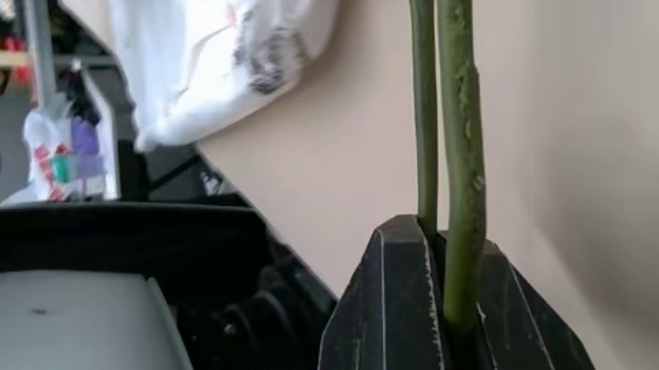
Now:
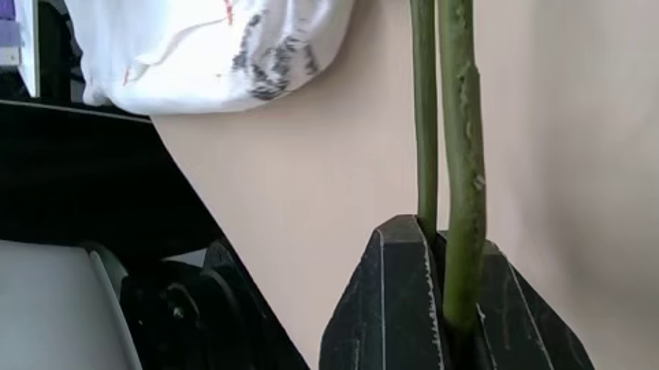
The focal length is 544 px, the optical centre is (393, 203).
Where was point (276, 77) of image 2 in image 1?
[271, 67]
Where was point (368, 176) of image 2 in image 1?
[361, 132]
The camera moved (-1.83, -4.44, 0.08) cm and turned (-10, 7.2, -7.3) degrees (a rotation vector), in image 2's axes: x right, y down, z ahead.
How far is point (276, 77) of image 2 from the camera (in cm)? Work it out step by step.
Match in image 1: (271, 67)
Lens distortion: small
Without the rotation = (271, 67) rotated by (10, -7.2, 7.3) degrees = (213, -68)
Disparity in y = -68 - 77 = -145 px
Pixels from centre = -68 - 203 = -271 px
Depth = (focal length × move down - pixels from centre × move ahead) / disparity = (544 × (-4.44) - (-271) × 0.08) / (-145) = (-2415.36 - (-21.68)) / (-145) = -2393.68 / (-145) = 16.5 cm
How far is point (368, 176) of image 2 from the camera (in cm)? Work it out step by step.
Match in image 1: (361, 132)
Lens distortion: small
Without the rotation = (361, 132) rotated by (10, -7.2, 7.3) degrees = (305, 22)
Disparity in y = 22 - 176 = -154 px
Pixels from centre = 22 - 203 = -181 px
Depth = (focal length × move down - pixels from centre × move ahead) / disparity = (544 × (-4.44) - (-181) × 0.08) / (-154) = (-2415.36 - (-14.48)) / (-154) = -2400.88 / (-154) = 15.6 cm
